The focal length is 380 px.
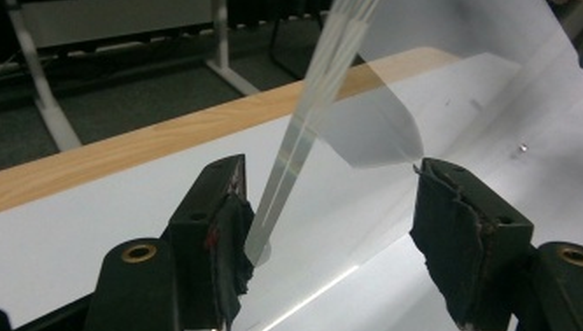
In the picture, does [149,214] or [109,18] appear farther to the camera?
[109,18]

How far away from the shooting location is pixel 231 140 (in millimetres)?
339

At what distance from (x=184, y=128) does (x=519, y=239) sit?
1.149 feet

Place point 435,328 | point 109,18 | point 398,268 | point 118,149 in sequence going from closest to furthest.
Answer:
point 435,328 < point 398,268 < point 118,149 < point 109,18

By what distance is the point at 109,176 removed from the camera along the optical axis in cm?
29.0

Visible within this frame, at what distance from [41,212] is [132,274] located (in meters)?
0.237

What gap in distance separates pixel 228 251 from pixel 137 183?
22.7 cm

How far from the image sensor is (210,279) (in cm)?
7.6

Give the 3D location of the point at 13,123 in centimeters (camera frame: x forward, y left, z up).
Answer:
(144.9, 105.2, 15.8)

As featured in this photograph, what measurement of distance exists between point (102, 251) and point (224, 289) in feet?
0.606

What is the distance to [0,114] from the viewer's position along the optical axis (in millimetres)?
1489

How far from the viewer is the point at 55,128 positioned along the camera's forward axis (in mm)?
1396

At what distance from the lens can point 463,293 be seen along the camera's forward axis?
78mm

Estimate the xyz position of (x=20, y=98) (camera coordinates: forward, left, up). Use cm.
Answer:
(158.0, 111.7, 27.3)

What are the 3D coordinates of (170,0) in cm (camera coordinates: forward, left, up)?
(158.8, 49.8, 67.8)

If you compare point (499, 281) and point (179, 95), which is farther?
point (179, 95)

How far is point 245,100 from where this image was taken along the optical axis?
43.9 cm

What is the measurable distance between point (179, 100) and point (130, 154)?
4.707ft

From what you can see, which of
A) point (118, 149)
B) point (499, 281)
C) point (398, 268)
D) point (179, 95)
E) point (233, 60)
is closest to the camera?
point (499, 281)

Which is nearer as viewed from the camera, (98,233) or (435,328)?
(435,328)

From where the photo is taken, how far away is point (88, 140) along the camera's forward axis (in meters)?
1.405

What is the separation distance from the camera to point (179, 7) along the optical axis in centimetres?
161.9

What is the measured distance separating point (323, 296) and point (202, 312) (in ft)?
0.501
